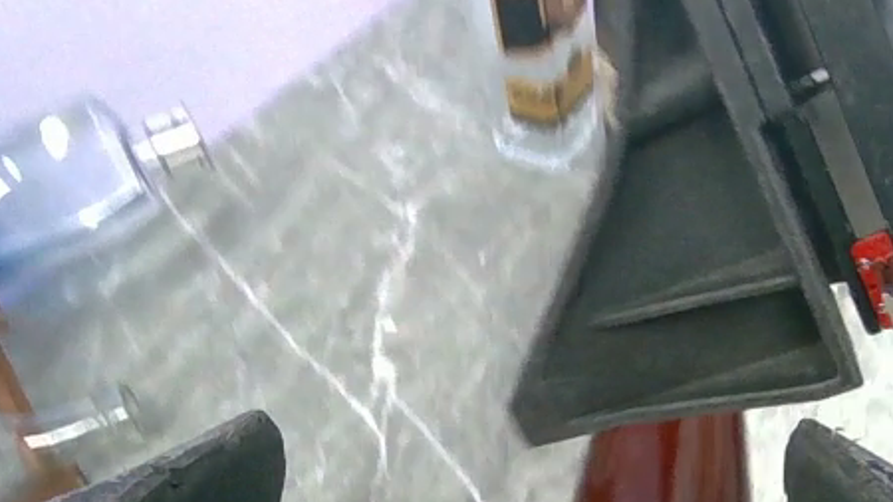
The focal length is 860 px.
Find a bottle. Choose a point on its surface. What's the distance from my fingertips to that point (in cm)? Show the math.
Where the fingertips would meet: pixel (530, 435), depth ≈ 14.9 cm
Bottle: pixel (44, 189), depth ≈ 41.4 cm
Forward = object depth − fingertip depth = 41.4 − 14.9 = 26.5 cm
Right of the fingertips ≈ -24.8 cm
Down from the fingertips ≈ -8.8 cm
Distance = √(forward² + right² + down²) = √(26.5² + (-24.8)² + (-8.8)²) = 37.3 cm
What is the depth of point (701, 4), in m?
0.14
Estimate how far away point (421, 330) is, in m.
0.54
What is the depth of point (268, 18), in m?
0.69
